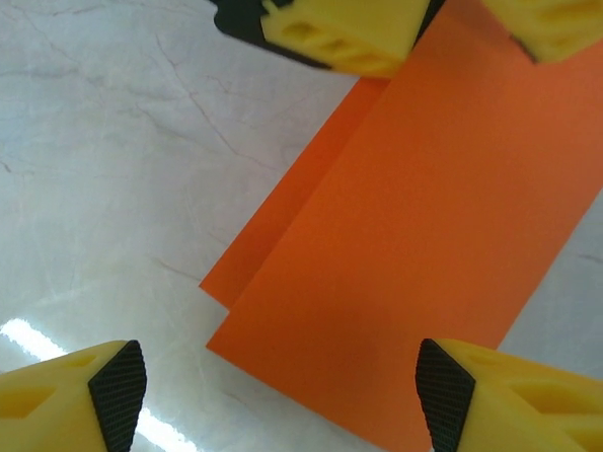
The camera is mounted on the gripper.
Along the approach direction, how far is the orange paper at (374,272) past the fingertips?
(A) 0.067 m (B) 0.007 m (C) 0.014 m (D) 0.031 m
D

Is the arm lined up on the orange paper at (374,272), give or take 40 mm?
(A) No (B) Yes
B

